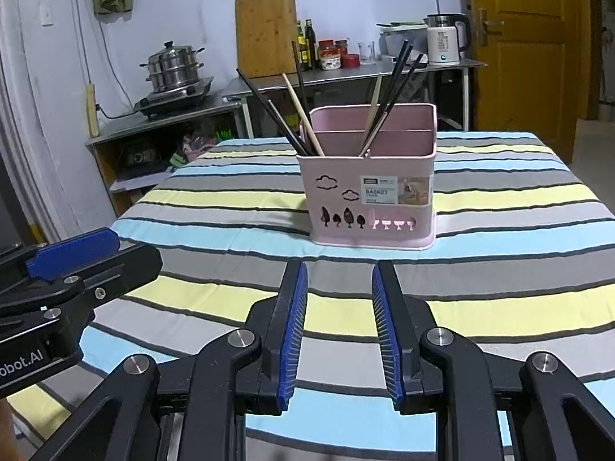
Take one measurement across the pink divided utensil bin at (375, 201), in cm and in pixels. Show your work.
Actual size ≈ 13.8 cm
Opposite edges: (301, 174), (433, 176)
Size in the image = √((433 - 301)² + (176 - 174)²) = 132 px
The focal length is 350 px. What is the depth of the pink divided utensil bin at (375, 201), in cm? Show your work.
Depth = focal length · actual size / size in the image = 350 · 13.8 / 132 = 36.6 cm
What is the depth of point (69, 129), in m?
1.11
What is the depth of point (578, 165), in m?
1.96
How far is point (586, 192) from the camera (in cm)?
40.0
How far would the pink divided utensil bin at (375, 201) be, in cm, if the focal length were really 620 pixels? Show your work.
Depth = focal length · actual size / size in the image = 620 · 13.8 / 132 = 64.8 cm
